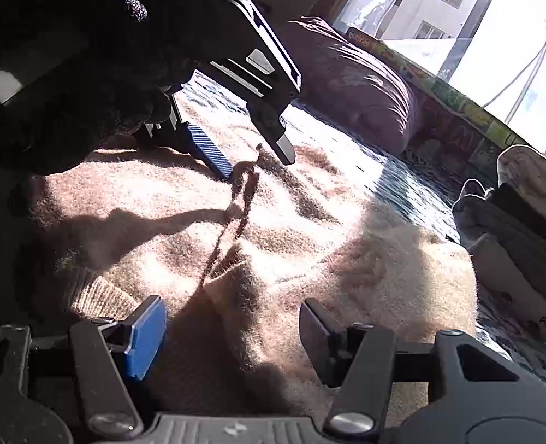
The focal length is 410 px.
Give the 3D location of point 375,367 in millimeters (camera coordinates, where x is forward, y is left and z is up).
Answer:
(77, -21, -29)

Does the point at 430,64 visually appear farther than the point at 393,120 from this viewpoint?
Yes

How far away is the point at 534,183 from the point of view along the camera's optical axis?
0.544 metres

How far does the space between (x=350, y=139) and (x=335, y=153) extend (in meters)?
0.425

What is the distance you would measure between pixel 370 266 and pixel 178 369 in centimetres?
16.2

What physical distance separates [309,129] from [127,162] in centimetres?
61.6

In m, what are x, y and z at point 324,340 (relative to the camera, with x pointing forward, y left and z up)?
(0.100, -0.013, -0.030)

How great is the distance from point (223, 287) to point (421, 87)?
1.845 m

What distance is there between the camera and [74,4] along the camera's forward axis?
0.137 m

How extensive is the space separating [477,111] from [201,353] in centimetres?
185.9

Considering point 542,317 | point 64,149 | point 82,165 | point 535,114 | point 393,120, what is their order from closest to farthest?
point 64,149 → point 82,165 → point 542,317 → point 393,120 → point 535,114

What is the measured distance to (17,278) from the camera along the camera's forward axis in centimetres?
15.9

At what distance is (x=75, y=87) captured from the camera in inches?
5.58

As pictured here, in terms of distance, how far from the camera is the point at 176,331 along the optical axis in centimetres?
15.3

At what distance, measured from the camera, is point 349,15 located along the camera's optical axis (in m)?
1.884

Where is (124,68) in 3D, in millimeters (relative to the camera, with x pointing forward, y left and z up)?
(162, 65, 68)

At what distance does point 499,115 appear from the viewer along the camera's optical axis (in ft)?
5.336

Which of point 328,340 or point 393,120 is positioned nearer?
point 328,340

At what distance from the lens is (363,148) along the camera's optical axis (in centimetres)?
111.3

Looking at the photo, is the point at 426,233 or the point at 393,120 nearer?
the point at 426,233

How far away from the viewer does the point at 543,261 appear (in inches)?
19.29

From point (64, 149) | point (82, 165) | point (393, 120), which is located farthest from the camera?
point (393, 120)

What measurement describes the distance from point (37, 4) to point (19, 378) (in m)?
0.141
